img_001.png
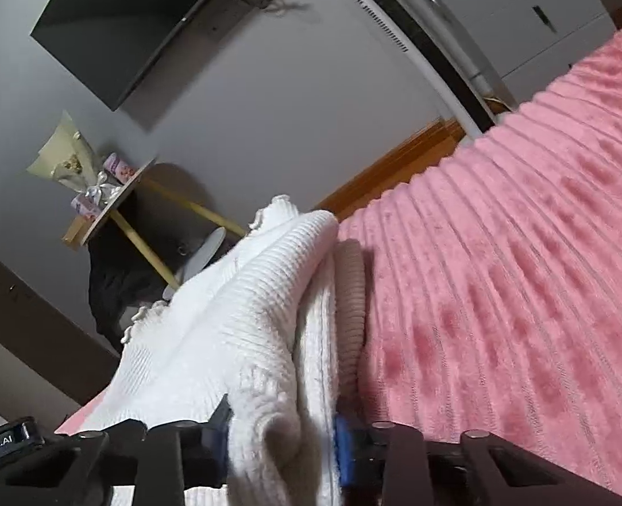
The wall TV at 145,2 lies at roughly 1.28 metres from the camera.
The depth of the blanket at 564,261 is 0.13 metres.
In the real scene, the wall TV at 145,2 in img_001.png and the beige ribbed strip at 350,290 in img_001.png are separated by 1.55 metres, point to point.
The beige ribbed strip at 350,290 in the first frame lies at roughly 0.20 metres from the camera.
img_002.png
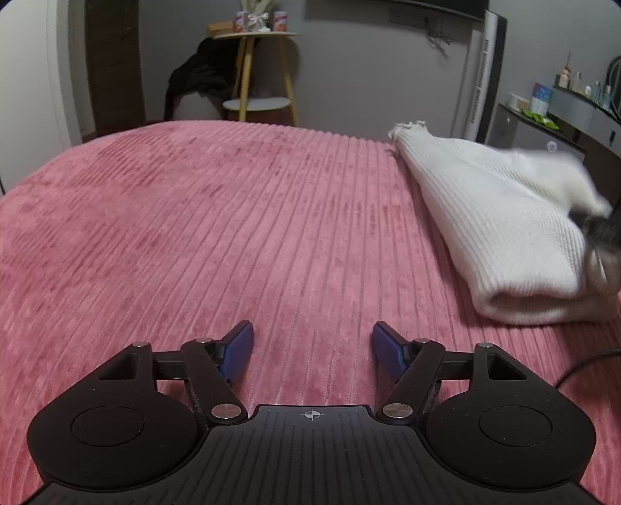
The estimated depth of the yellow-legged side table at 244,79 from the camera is 1.25 metres.
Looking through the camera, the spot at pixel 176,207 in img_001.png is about 1.83 metres away.
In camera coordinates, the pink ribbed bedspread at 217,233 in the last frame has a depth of 0.23 metres.
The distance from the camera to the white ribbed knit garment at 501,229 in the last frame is 0.17 metres.
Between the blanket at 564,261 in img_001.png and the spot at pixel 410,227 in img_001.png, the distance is 0.10 metres.
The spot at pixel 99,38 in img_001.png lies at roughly 1.36 metres from the camera.
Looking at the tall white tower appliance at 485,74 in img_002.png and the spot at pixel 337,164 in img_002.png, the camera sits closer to the spot at pixel 337,164 in img_002.png.
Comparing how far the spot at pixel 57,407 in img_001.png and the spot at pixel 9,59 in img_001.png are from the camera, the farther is the spot at pixel 57,407 in img_001.png.
